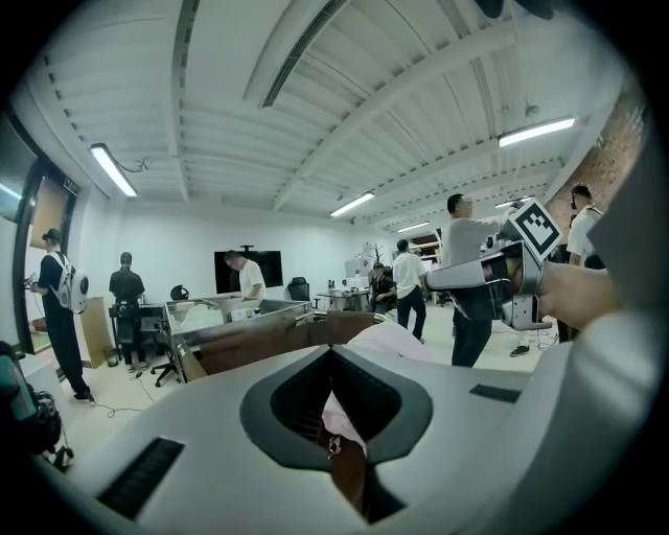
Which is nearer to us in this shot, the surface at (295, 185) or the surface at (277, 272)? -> the surface at (295, 185)
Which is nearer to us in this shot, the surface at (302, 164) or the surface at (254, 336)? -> the surface at (254, 336)
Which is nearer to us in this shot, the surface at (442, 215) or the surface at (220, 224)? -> the surface at (220, 224)
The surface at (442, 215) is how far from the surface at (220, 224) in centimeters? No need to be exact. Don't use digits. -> six hundred twenty-eight centimetres
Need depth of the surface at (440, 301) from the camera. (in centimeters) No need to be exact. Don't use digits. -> four hundred five centimetres
